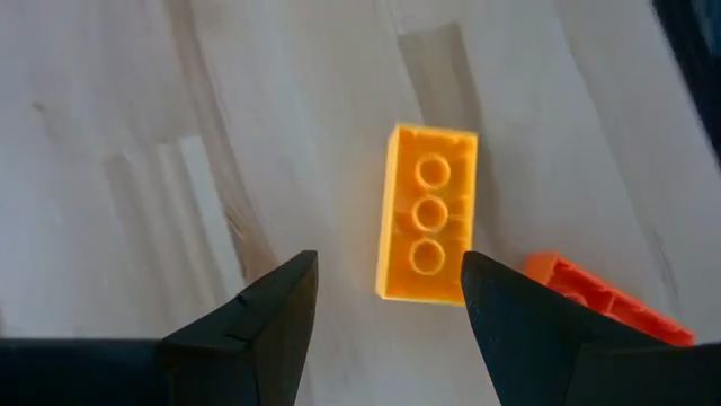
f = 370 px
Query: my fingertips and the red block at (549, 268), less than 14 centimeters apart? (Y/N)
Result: Y.
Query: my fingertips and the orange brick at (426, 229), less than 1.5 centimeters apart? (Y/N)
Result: N.
